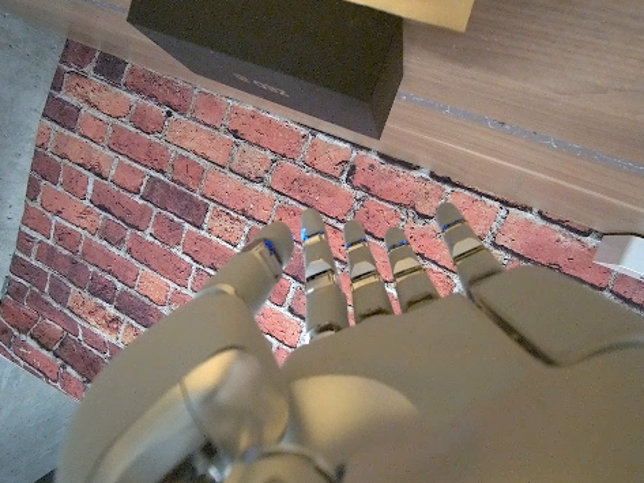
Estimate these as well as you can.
Note to self: check how much farther the surface at (97, 275) is from the camera than the surface at (430, 91). Tell me briefly.
Answer: Roughly 51.4 cm.
how far between the surface at (390, 219) and the surface at (192, 199)
Tell me briefly.
Answer: Around 44.0 cm, point to point.
I need to know which of the surface at (390, 219) and the surface at (192, 199) is farther from the camera. Answer in a sentence.
Answer: The surface at (192, 199) is the farther one.
Seen from the camera, which is farther off, the surface at (119, 27) or the surface at (583, 187)? Answer in a sentence.
Answer: My answer is the surface at (119, 27).
What's the 3D distance the surface at (384, 139) to the surface at (97, 275)? Tell me briefly.
Answer: approx 76.8 cm
